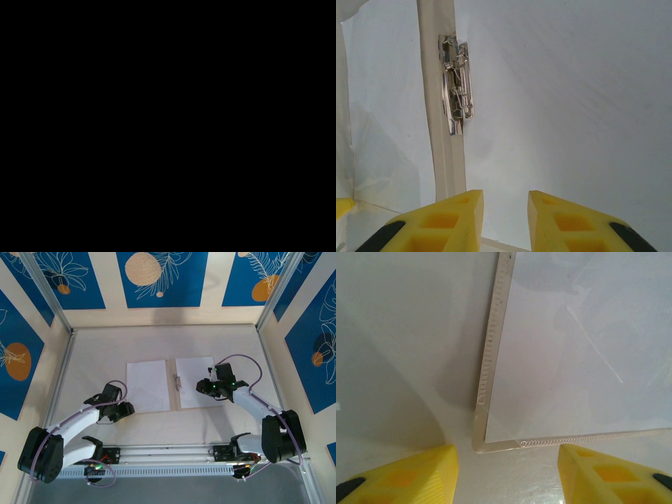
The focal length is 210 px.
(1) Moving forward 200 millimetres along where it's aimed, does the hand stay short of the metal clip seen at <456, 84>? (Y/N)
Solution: N.
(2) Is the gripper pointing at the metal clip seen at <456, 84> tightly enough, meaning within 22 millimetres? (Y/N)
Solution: N.
